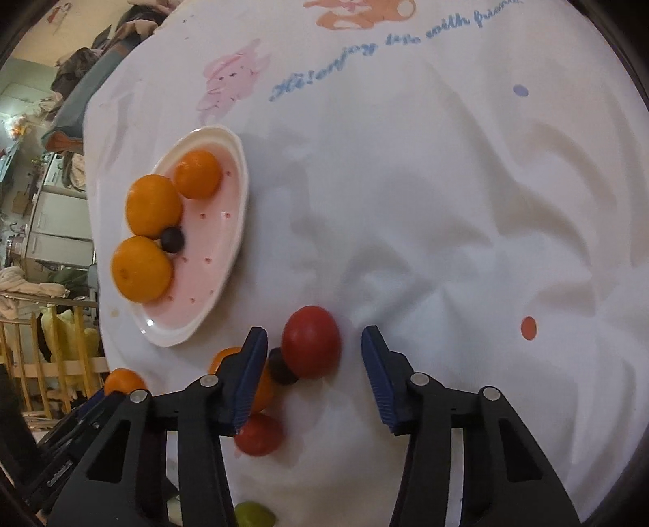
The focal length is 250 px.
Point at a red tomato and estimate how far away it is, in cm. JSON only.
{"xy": [312, 335], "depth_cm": 11.6}
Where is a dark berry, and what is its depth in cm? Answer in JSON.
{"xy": [282, 375], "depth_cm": 13.1}
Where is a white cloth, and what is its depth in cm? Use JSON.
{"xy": [433, 204], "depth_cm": 11.1}
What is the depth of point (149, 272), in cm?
17.6
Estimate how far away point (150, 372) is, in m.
0.20
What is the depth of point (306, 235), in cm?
14.5
